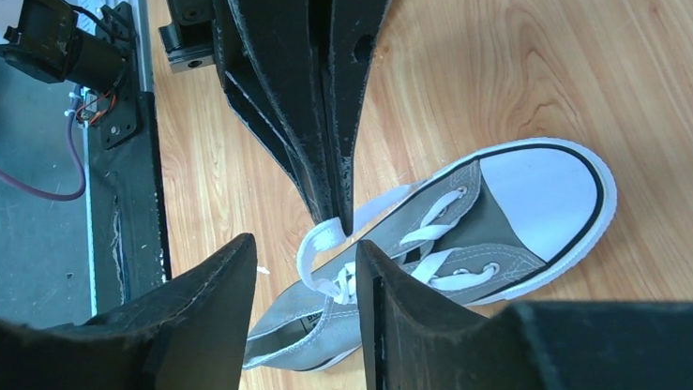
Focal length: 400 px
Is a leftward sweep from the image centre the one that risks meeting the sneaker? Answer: no
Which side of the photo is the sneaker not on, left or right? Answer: left
